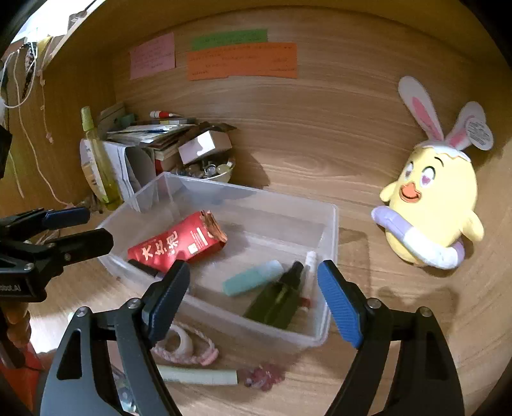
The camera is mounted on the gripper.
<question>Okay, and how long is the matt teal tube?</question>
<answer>My estimate is 3 inches.</answer>
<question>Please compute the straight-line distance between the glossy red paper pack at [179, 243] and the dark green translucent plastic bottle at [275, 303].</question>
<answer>My estimate is 6 inches.</answer>
